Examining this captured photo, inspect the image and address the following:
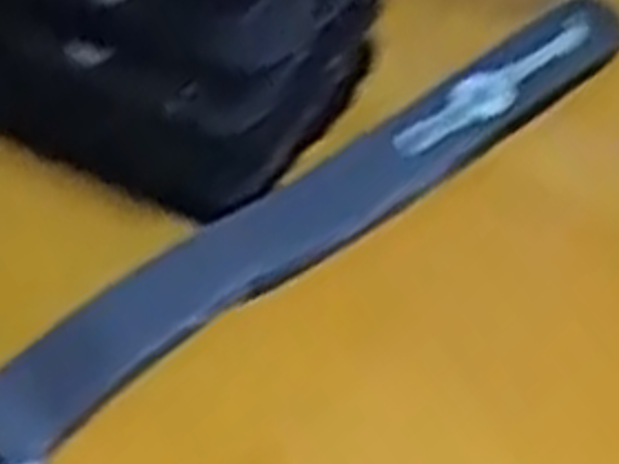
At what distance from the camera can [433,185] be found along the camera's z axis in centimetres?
37.8

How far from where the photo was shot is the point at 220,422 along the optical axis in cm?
34.6

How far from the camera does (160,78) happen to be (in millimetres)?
353

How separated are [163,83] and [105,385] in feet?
0.220

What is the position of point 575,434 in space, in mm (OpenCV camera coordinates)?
(57, 43, 335)

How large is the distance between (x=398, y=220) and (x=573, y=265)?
0.043 metres

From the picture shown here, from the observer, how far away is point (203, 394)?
351mm

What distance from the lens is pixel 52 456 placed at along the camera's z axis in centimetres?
34.1

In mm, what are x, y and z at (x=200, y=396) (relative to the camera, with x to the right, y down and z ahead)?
(-24, 36, 351)

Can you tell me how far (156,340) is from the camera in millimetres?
348

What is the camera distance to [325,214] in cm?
36.3

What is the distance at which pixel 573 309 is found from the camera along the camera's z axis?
0.354 meters

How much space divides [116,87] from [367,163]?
0.060 metres

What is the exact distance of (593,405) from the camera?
0.339 metres

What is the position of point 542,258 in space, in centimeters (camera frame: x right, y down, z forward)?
(5.3, 0.6, 36.3)

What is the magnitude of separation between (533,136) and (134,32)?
101 mm

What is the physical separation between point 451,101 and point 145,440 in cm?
11.1
